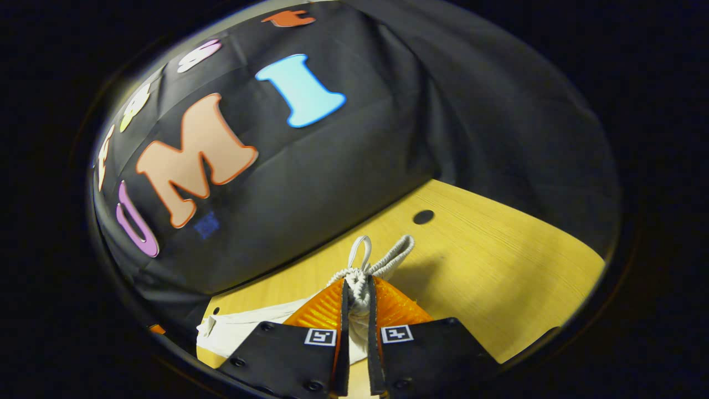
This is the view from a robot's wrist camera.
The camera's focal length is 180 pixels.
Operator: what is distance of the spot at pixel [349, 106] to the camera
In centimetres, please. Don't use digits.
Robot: Thirty-nine centimetres.
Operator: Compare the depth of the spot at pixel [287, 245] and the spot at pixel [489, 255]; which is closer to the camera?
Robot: The spot at pixel [489, 255].
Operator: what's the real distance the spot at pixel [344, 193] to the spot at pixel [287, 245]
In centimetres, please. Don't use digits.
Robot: Twenty-four centimetres.
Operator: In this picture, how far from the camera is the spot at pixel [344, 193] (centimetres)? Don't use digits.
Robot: Forty-five centimetres.
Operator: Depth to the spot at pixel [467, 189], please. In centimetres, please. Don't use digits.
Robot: Fifty-six centimetres.
